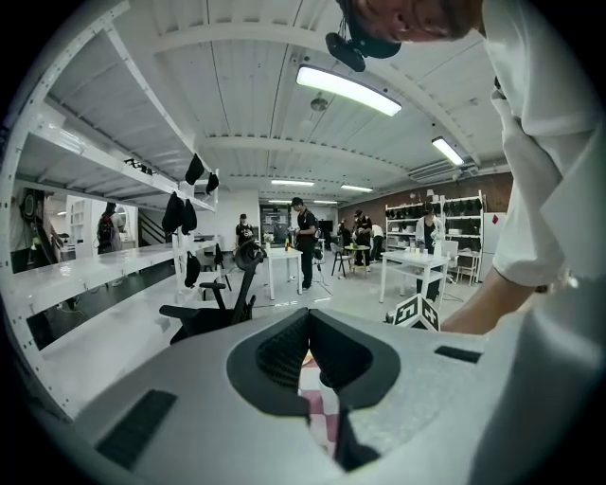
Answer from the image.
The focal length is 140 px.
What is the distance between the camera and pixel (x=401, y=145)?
It's roughly 2270 mm from the lens.
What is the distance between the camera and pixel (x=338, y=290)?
It's roughly 2491 mm from the lens.
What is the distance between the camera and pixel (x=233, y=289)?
It's roughly 2562 mm from the lens.
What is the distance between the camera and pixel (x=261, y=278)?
It's roughly 3170 mm from the lens.
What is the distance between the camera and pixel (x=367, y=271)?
It's roughly 3478 mm from the lens.
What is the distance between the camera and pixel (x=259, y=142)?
It's roughly 2277 mm from the lens.
